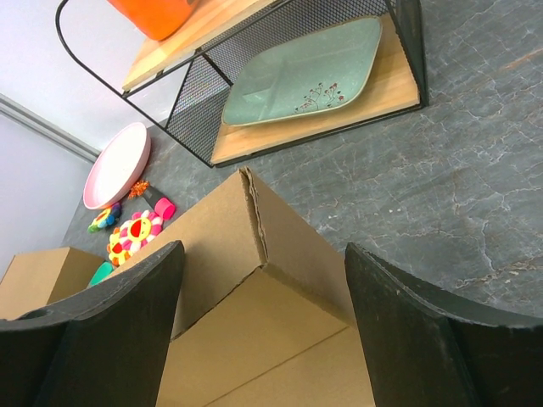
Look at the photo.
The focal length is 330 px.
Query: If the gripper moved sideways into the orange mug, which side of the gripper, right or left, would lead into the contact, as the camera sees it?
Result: left
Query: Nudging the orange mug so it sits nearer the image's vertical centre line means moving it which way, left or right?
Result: right
